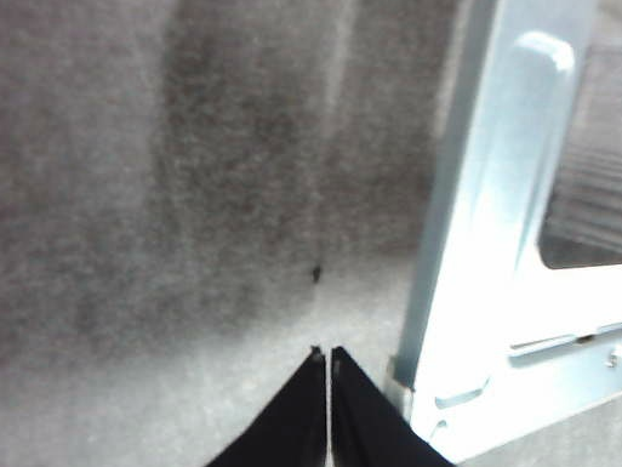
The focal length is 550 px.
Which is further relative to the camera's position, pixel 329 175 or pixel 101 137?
pixel 329 175

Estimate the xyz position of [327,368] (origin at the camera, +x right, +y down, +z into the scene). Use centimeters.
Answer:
(0.3, 2.7, 11.1)

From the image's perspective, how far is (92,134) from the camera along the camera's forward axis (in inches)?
3.89

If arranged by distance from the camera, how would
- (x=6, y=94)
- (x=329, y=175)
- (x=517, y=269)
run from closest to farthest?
(x=6, y=94)
(x=517, y=269)
(x=329, y=175)

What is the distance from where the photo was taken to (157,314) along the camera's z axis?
0.381 feet

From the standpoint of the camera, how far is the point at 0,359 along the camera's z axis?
101 mm

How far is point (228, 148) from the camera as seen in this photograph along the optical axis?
114 mm

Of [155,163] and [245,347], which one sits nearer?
[155,163]

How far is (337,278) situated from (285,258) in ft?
0.060

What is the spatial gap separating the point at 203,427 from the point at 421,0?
114 mm

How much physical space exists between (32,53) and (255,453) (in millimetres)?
71

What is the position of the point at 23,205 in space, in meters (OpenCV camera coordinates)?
(-0.049, -0.005, 0.096)

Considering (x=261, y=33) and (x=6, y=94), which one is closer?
(x=6, y=94)

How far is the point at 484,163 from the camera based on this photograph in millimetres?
97

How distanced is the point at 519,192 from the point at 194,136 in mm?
64

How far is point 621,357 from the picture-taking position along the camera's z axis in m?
0.152

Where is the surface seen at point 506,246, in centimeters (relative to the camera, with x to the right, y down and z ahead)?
(3.8, 0.3, 10.6)

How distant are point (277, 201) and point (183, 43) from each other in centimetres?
3.9

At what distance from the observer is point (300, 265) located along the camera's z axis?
134 millimetres

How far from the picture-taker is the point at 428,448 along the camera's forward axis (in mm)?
79

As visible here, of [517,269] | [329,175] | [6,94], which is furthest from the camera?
[329,175]

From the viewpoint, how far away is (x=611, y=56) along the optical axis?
0.182m
